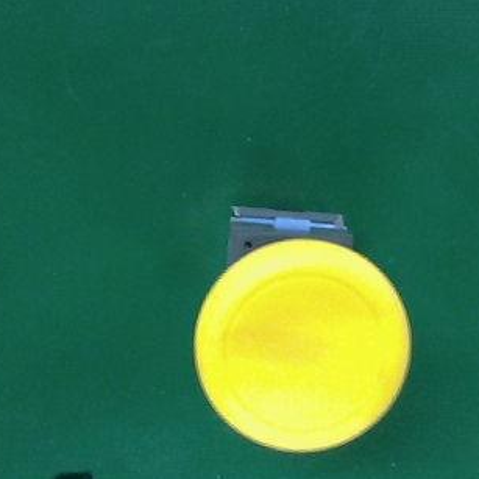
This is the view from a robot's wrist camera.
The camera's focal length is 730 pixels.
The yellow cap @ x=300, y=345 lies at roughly 15 centimetres from the camera.
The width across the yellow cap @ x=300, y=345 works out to 5 centimetres.
